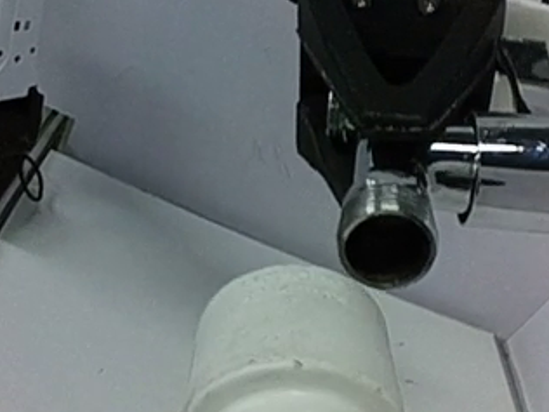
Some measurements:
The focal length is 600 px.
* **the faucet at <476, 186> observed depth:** 12.8 cm.
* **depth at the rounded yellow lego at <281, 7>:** Not in frame.
